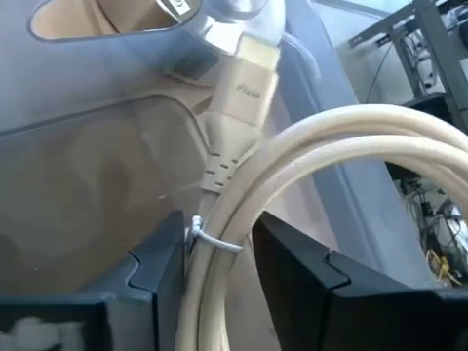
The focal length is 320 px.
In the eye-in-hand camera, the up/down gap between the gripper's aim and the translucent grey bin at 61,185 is 0.2 in up.
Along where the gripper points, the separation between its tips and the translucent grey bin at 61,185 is 1.0 in.
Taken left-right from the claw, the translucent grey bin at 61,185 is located 2.6 in to the left.
